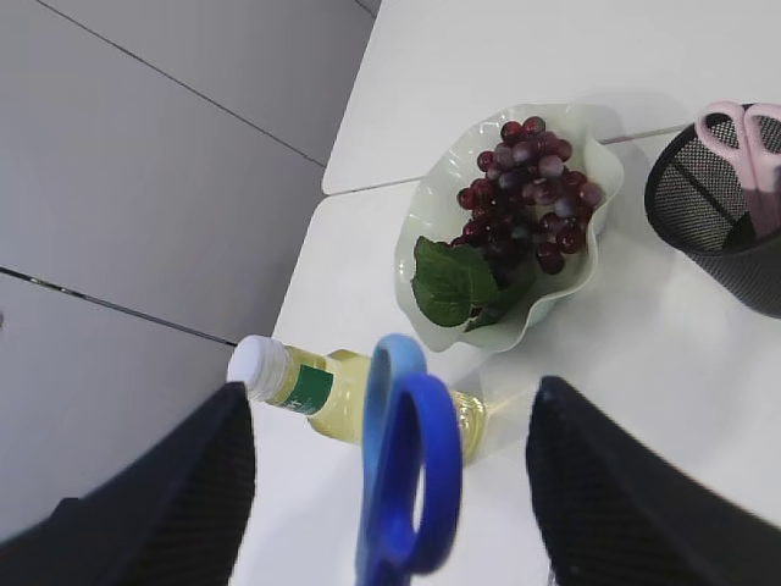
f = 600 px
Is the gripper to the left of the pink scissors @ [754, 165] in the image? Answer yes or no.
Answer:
yes
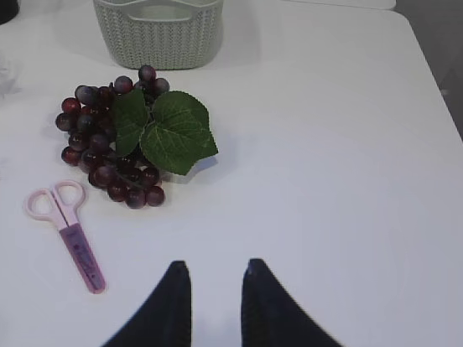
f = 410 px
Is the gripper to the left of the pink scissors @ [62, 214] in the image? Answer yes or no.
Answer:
no
